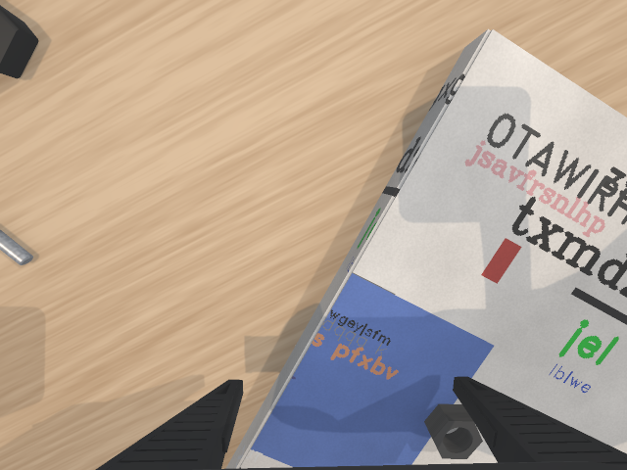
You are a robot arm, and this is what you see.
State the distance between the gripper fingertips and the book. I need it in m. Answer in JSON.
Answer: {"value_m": 0.056}
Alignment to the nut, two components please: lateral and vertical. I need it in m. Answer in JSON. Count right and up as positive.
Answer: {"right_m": 0.042, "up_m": -0.027}
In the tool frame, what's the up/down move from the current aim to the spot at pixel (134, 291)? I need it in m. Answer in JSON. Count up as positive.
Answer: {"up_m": 0.027}
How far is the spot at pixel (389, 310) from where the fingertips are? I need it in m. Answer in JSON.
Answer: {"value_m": 0.029}
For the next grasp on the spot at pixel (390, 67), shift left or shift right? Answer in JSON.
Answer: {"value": "right"}
